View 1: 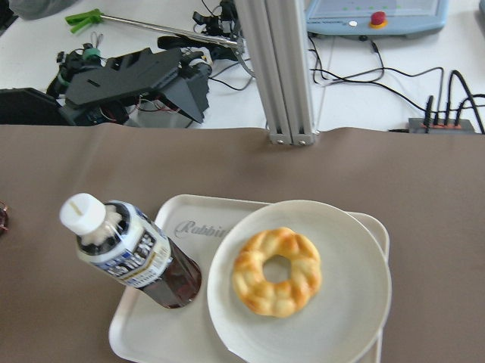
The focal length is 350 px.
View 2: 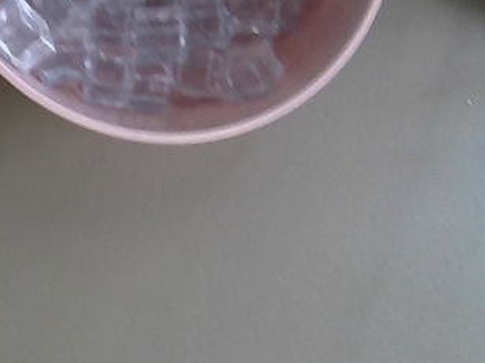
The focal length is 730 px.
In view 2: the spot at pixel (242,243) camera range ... 16.2 inches
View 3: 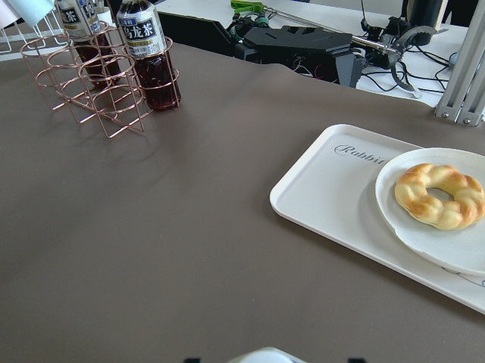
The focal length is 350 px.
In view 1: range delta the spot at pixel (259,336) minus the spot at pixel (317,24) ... -16.1 inches
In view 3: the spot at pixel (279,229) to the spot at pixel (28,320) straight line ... 11.8 inches
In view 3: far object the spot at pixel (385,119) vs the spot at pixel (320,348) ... the spot at pixel (385,119)
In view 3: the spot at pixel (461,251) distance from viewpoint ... 15.6 inches
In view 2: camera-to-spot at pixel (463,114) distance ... 18.0 inches
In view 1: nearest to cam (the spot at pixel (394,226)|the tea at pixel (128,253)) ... the tea at pixel (128,253)
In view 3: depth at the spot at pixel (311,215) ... 17.9 inches
